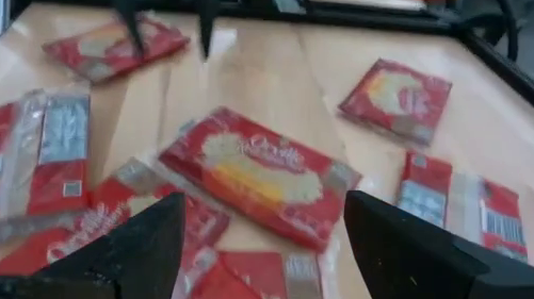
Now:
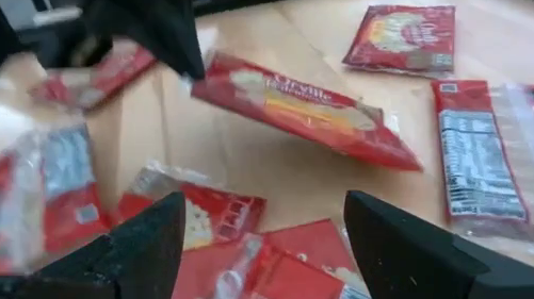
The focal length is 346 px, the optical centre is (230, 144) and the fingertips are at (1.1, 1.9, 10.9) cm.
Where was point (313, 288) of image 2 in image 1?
out of view
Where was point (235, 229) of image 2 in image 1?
[198, 238]
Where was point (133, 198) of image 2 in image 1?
[116, 184]
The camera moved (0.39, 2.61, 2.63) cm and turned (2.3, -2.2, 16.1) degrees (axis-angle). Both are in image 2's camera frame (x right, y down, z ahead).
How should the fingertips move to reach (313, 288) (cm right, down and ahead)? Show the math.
Same point in image 1: out of view, so can't triangulate
Depth ≈ 16.8 cm
Right of the camera = (x - centre x) × depth / focal length = (313 - 230) × 16.8 / 346 = 4.0 cm
Down from the camera = (y - centre y) × depth / focal length = (288 - 144) × 16.8 / 346 = 7.0 cm
From the fingertips = (right, down, depth) - fingertips = (4.0, 7.0, 16.8) - (1.1, 1.9, 10.9) = (2.9, 5.1, 5.9) cm
If I closed now, would that point be between the fingertips? no
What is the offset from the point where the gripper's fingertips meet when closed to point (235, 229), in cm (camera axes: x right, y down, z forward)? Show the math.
Same point in image 1: (198, 238)
Lens distortion: small
With the camera's turn undone = (198, 238) rotated by (-2.3, 2.2, -16.1) degrees = (240, 256)
Parallax in y = 256 - 229 = 27 px
Pixels from centre = 256 - 144 = 112 px
Depth = (focal length × move down - pixels from centre × move ahead) / parallax = (346 × 2.61 - 112 × 2.63) / 27 = (903.06 - 294.56) / 27 = 608.5 / 27 = 22.5 cm
Right of the camera = (x - centre x) × depth / focal length = (235 - 230) × 22.5 / 346 = 0.3 cm
Down from the camera = (y - centre y) × depth / focal length = (229 - 144) × 22.5 / 346 = 5.5 cm
From the fingertips = (right, down, depth) - fingertips = (0.3, 5.5, 22.5) - (1.1, 1.9, 10.9) = (-0.8, 3.6, 11.6) cm
If I closed now, would that point be between the fingertips? no
